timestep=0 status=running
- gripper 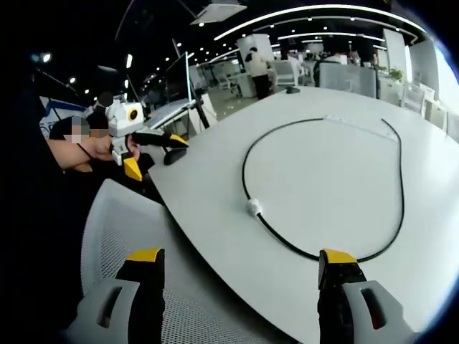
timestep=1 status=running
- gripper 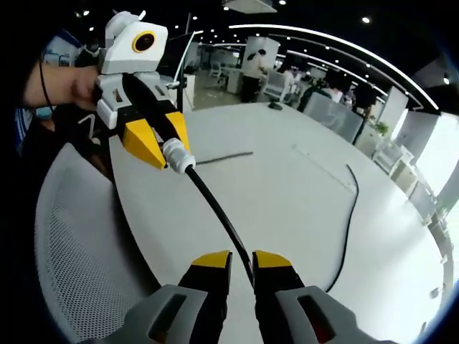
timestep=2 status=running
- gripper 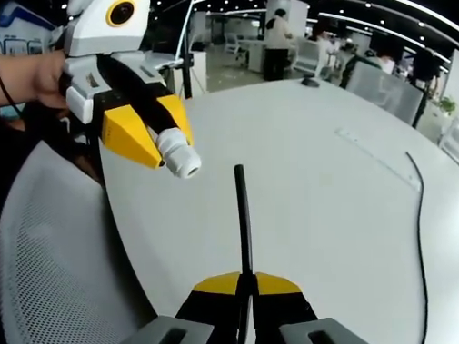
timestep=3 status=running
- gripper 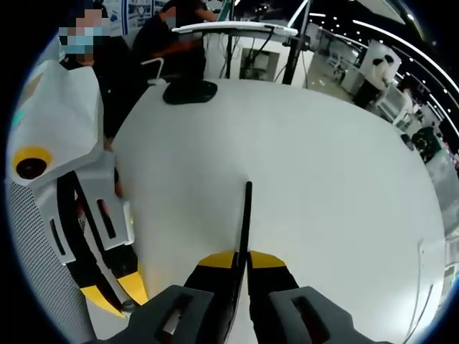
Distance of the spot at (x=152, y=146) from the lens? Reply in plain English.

The spot at (x=152, y=146) appears at a camera distance of 0.176 m.

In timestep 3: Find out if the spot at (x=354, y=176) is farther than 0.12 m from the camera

yes

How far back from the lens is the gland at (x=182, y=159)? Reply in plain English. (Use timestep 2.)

Looking through the camera, the gland at (x=182, y=159) is about 0.108 m away.

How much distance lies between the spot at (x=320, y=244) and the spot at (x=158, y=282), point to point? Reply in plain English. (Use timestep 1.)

Taking depth into account, the spot at (x=320, y=244) and the spot at (x=158, y=282) are 0.323 m apart.

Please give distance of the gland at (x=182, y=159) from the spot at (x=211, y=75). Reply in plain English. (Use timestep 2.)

The vector from the gland at (x=182, y=159) to the spot at (x=211, y=75) has a length of 4.002 m.

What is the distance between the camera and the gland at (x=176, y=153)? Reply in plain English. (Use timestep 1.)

The gland at (x=176, y=153) lies at roughly 0.105 m from the camera.

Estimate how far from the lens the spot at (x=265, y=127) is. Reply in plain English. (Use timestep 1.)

The camera's distance to the spot at (x=265, y=127) comes out to 0.636 m.

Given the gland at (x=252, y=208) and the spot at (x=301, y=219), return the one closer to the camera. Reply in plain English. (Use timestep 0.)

Of the gland at (x=252, y=208) and the spot at (x=301, y=219), the lower depth value goes to the spot at (x=301, y=219).

